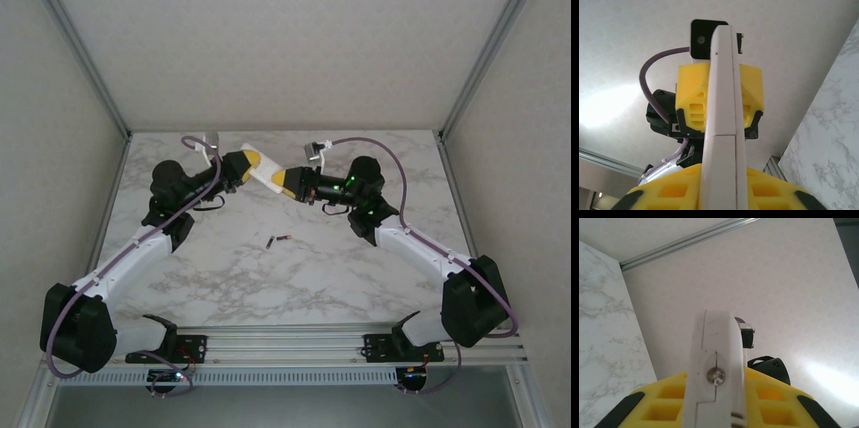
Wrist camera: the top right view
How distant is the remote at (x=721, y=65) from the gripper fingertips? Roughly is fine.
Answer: 2 in
